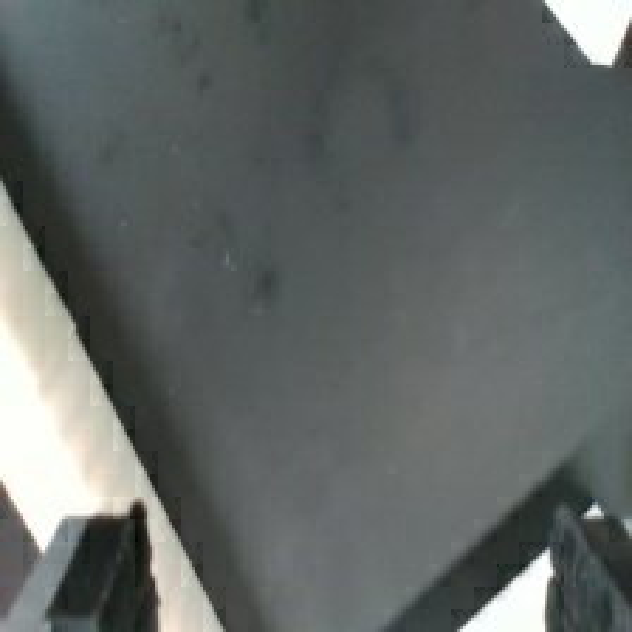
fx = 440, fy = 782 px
**From where this photo was taken, how far away is the white strip located at (57, 368)?**
Approximately 5.7 inches.

**Quick one: depth of the spot at (128, 430)?**
Approximately 6.8 inches.

**What depth does the camera see the spot at (272, 277) at?**
Approximately 6.5 inches.

**Please tell me the depth of the spot at (610, 565) as seen from the camera.**
Approximately 2.9 inches.

**Who's closer to the camera, the spot at (49, 29) or the spot at (337, 461)?**
The spot at (49, 29).

**Tell me the distance from the viewpoint to the spot at (348, 255).**
Approximately 6.5 inches.

